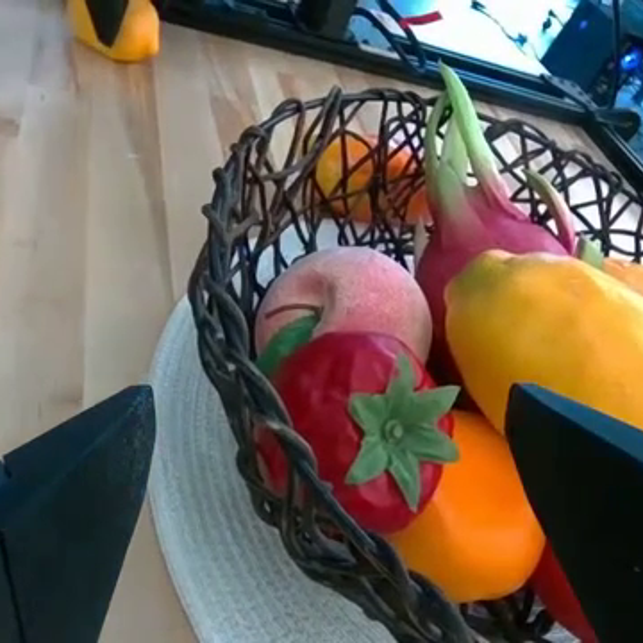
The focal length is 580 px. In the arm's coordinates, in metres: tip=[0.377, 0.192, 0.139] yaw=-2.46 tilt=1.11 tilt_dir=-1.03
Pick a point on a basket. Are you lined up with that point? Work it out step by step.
Basket: pixel (327, 543)
Going straight down, the gripper lands at: (205, 628)
Error right in the picture ≈ 0.021 m
Error up in the picture ≈ 0.005 m
Picture right, in the arm's axes = (cos(yaw), sin(yaw)) = (cos(-2.46), sin(-2.46)) = (-0.777, -0.630)
Picture up, in the arm's axes = (-sin(yaw), cos(yaw)) = (0.630, -0.777)
Move = error right × picture right + error up × picture up = 0.021 × (-0.777, -0.630) + 0.005 × (0.630, -0.777) = (-0.013, -0.017) m
Goal = tip + move = (0.377, 0.192) + (-0.013, -0.017) = (0.364, 0.175) m
Length of the move = √((-0.013)² + (-0.017)²) = 0.021 m
Lined up (within 0.02 m)? 0.021 ≥ 0.02, so no
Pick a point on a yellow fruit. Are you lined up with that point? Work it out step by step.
Yellow fruit: pixel (551, 327)
Going straight down, the gripper lands at: (205, 628)
Error right in the picture ≈ 0.095 m
Error up in the picture ≈ 0.077 m
Picture right, in the arm's axes = (cos(yaw), sin(yaw)) = (cos(-2.46), sin(-2.46)) = (-0.777, -0.630)
Picture up, in the arm's axes = (-sin(yaw), cos(yaw)) = (0.630, -0.777)
Move = error right × picture right + error up × picture up = 0.095 × (-0.777, -0.630) + 0.077 × (0.630, -0.777) = (-0.025, -0.120) m
Goal = tip + move = (0.377, 0.192) + (-0.025, -0.120) = (0.352, 0.072) m
Length of the move = √((-0.025)² + (-0.120)²) = 0.123 m
Lined up (within 0.02 m)? 0.123 ≥ 0.02, so no
